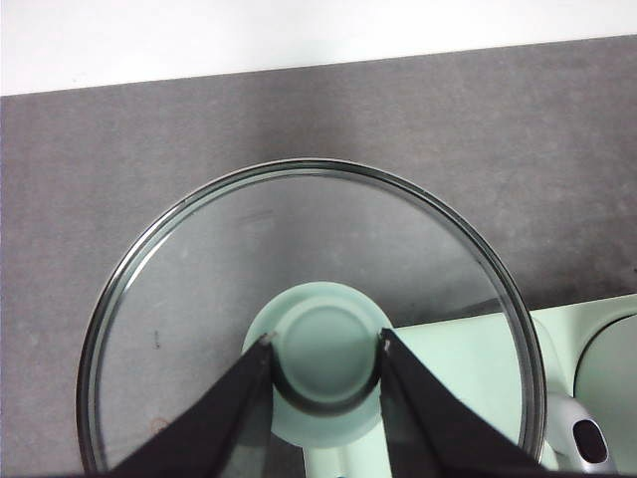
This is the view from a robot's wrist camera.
Operator: Looking at this photo, would you say the point at 141,107 is nearer to the camera than the point at 340,366? Yes or no?
Robot: No
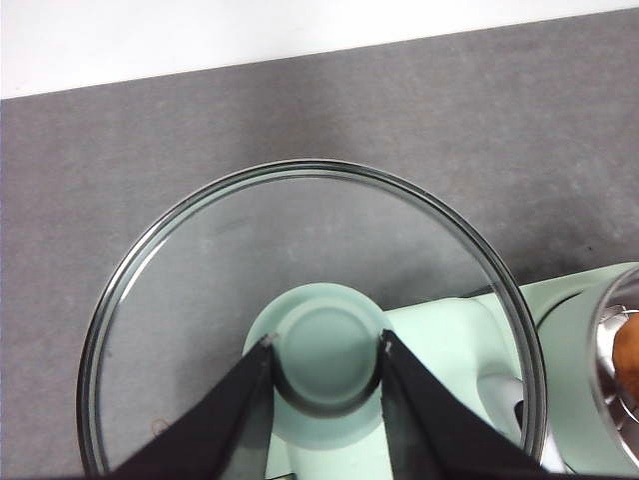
Operator: Looking at this photo, would you say the point at 557,132 is nearer to the camera than the steamer near 569,380? Yes or no?
Robot: No
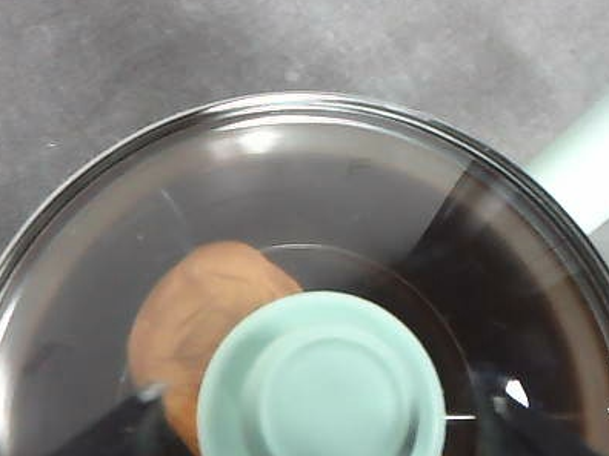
Operator: Looking at this photo, would you say the potato near 202,330 is nearer to the camera than the lid near 302,358? Yes or no?
Robot: No
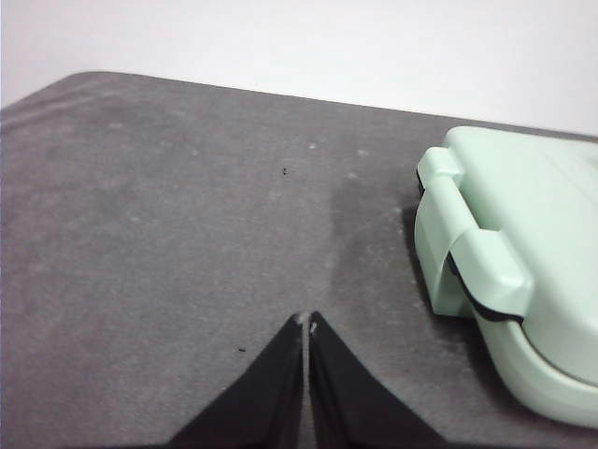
Operator: Looking at this photo, would you say the point at 71,260 is nearer to the camera than the flat green lidded griddle near 523,253? Yes or no?
Robot: No
